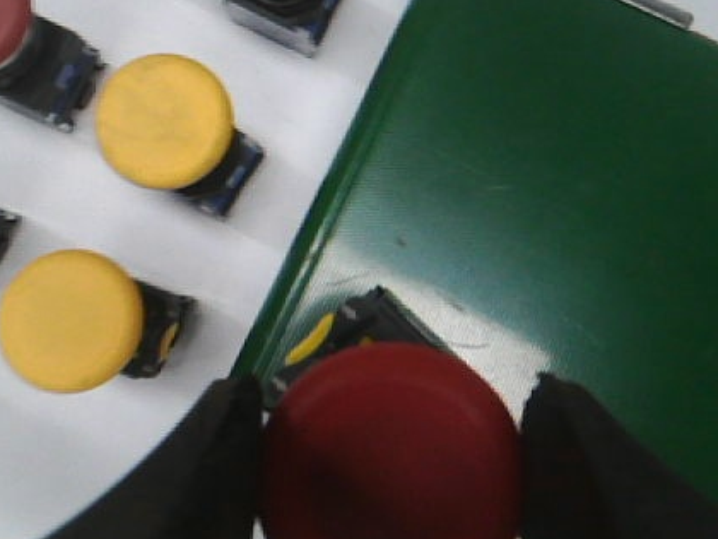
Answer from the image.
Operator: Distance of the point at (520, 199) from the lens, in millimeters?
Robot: 240 mm
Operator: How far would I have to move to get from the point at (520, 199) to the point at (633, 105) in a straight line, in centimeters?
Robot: 4.4 cm
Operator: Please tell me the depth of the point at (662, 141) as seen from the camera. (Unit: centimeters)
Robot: 24.2 cm
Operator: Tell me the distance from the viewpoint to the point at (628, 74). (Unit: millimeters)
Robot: 243 mm
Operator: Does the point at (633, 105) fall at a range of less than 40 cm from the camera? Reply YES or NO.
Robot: YES
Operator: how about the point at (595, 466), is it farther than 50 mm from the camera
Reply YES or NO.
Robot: YES
